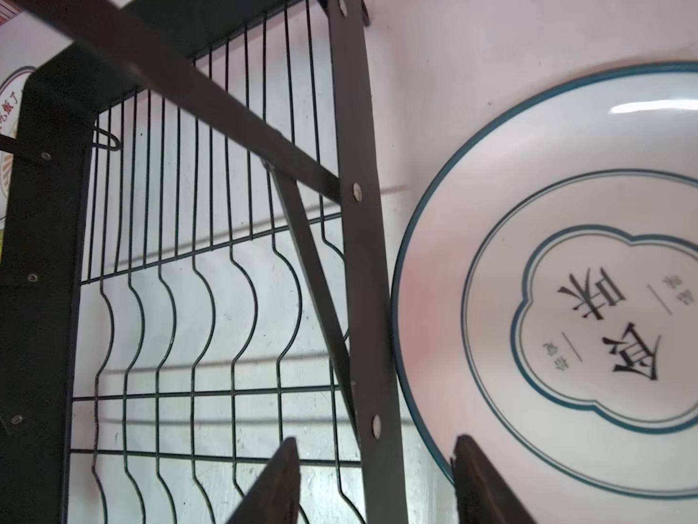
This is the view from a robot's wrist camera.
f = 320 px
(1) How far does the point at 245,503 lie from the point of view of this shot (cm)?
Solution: 7 cm.
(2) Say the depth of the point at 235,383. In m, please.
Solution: I'd estimate 0.22 m.
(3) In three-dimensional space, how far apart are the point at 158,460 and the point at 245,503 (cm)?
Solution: Just about 24 cm.
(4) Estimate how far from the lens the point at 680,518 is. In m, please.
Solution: About 0.12 m from the camera.
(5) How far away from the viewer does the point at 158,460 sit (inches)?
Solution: Estimated at 10 in.
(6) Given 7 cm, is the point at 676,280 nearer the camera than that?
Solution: no
